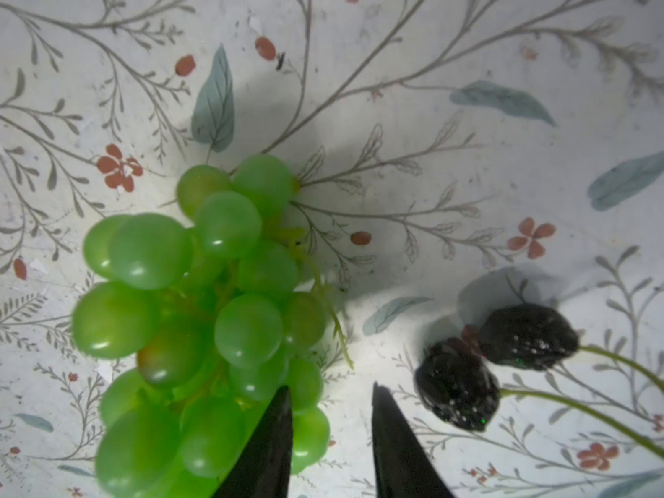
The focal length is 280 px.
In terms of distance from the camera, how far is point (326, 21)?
9.1 cm

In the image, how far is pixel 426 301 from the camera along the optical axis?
11.6 cm

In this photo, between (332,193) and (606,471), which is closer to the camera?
(332,193)

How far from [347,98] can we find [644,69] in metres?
0.09

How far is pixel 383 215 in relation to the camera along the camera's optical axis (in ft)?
0.35

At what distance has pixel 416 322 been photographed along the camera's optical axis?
4.72 inches

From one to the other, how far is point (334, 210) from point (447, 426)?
0.11 m

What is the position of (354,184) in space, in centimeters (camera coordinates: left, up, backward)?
(-0.8, 2.3, -10.6)

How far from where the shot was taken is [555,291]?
10.8 cm

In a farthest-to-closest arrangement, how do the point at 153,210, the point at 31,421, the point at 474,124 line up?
the point at 31,421, the point at 153,210, the point at 474,124

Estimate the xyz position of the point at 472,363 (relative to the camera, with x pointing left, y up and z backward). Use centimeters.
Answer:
(-5.1, -3.9, -10.2)

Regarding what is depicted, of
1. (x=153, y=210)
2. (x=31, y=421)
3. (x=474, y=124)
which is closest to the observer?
(x=474, y=124)

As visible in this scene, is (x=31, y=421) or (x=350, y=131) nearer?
(x=350, y=131)

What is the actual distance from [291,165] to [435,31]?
0.06m

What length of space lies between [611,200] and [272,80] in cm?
12.4

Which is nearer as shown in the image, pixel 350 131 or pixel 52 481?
pixel 350 131

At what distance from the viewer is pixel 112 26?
0.329 feet

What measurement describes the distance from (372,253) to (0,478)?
0.30m

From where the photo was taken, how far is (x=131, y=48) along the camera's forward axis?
102 millimetres

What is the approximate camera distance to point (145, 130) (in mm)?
110

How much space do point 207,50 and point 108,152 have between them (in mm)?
58

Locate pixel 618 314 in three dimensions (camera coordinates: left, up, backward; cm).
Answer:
(-10.9, -2.3, -10.7)

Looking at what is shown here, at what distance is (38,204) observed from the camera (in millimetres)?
127
